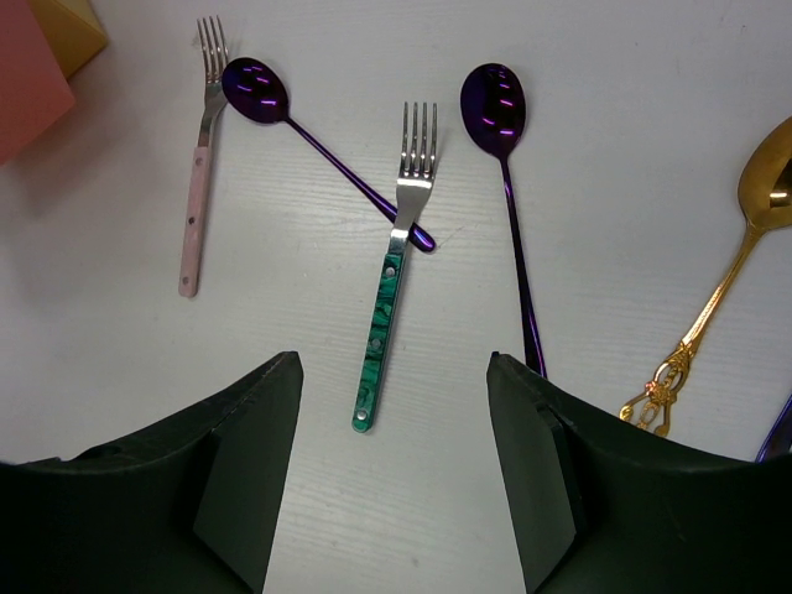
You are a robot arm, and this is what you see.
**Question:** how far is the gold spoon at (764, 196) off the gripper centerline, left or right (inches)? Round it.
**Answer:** 8 inches to the right

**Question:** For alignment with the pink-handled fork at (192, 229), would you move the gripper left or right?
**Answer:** Left

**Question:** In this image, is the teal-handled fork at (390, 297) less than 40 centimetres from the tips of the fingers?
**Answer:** Yes

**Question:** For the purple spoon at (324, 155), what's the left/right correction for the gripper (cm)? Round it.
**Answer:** 5 centimetres to the left

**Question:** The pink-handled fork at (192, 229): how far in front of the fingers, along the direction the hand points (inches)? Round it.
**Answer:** 8 inches

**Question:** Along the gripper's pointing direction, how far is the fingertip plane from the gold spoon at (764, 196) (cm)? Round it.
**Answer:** 12 centimetres

